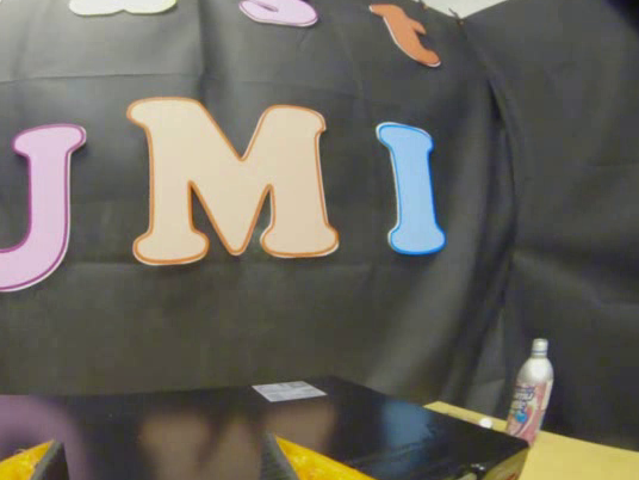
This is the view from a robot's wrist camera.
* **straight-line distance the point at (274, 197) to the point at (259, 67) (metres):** 0.301
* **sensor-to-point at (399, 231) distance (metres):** 0.755
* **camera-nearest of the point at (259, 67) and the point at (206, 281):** point at (206, 281)
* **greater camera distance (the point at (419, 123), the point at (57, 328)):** point at (419, 123)
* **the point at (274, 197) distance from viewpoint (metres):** 0.637
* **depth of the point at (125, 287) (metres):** 0.506
